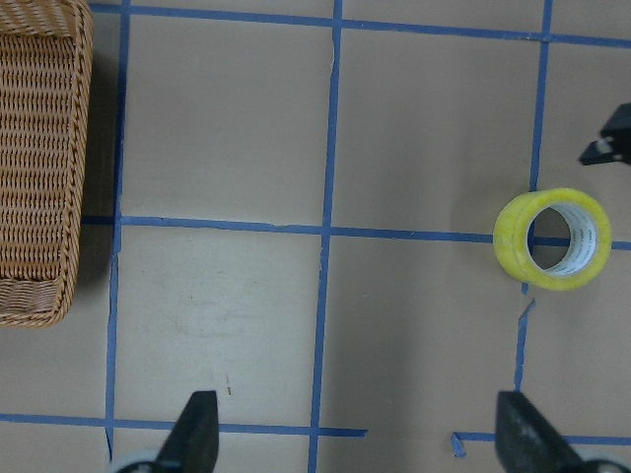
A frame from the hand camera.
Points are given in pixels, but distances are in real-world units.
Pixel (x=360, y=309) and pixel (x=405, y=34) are 32.2 centimeters apart.
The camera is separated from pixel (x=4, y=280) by 50.8 centimeters.
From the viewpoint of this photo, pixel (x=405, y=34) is 52.5 centimeters away.
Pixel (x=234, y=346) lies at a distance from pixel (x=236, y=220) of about 14.7 centimeters.
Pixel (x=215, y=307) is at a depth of 53.1 centimeters.
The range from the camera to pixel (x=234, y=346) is 53.4 centimeters.
